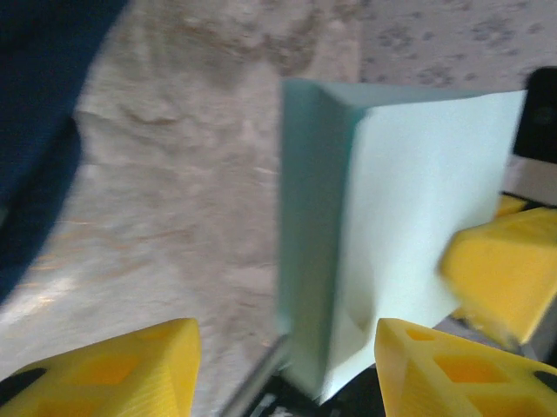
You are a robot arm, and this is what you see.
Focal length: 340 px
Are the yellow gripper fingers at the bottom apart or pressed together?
Apart
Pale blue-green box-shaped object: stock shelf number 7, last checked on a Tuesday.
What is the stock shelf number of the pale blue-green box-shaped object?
Its stock shelf number is 7.
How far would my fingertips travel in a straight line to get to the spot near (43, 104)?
Around 0.146 metres.
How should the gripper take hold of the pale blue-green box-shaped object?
Close the fingers gently on two opposite sides so it isn't crushed or dropped.
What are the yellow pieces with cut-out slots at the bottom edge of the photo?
Gripper fingers
